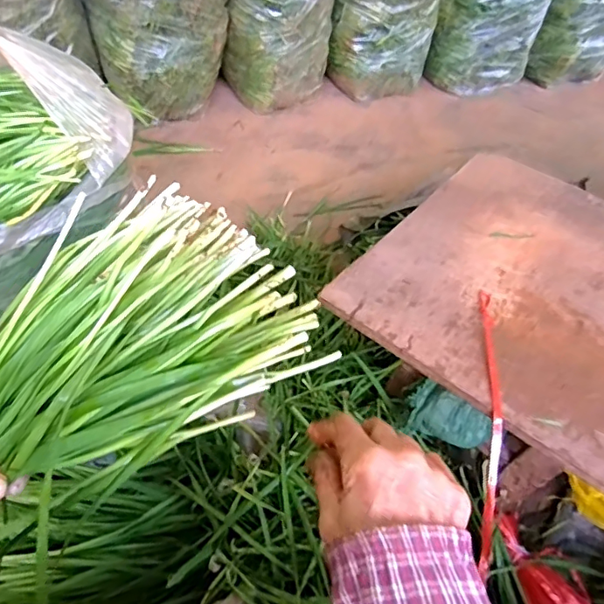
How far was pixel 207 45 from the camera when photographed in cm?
129.7

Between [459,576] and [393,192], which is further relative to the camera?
[393,192]

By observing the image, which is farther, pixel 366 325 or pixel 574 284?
pixel 574 284

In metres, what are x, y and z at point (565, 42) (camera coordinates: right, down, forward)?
(0.803, -0.803, 1.606)

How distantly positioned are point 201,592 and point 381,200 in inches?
36.56

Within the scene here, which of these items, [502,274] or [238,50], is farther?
[238,50]

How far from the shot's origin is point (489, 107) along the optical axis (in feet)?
5.333

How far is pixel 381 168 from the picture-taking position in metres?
1.350

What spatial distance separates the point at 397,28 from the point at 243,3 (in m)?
0.454

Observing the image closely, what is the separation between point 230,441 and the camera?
2.200 feet

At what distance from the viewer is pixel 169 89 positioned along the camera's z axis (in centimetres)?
128.7

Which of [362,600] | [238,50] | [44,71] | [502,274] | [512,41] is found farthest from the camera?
[512,41]

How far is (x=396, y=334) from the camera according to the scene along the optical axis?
543 millimetres

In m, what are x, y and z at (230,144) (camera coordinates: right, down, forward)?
(-0.199, -0.434, 1.357)

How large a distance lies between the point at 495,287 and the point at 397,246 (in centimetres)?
11.7

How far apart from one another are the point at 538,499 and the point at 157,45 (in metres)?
1.251

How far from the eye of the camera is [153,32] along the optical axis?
120.2 centimetres

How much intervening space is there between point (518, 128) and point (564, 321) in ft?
3.865

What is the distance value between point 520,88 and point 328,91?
25.05 inches

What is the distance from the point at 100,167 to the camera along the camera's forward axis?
53.2 cm

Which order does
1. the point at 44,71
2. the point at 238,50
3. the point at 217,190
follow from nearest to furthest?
the point at 44,71 → the point at 217,190 → the point at 238,50

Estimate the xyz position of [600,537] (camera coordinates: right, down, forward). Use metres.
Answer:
(0.421, 0.333, 0.802)

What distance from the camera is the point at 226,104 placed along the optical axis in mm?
1452
